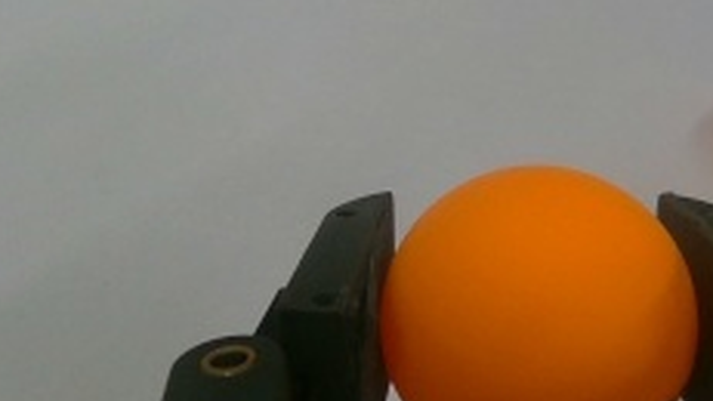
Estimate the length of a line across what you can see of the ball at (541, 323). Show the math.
Real size ≈ 4.0 cm
Edge pixels: (384, 323), (696, 323)
Size in pixels = 696 - 384 = 312 px
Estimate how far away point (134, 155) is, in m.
0.20
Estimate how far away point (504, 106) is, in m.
0.25
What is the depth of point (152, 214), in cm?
19.4
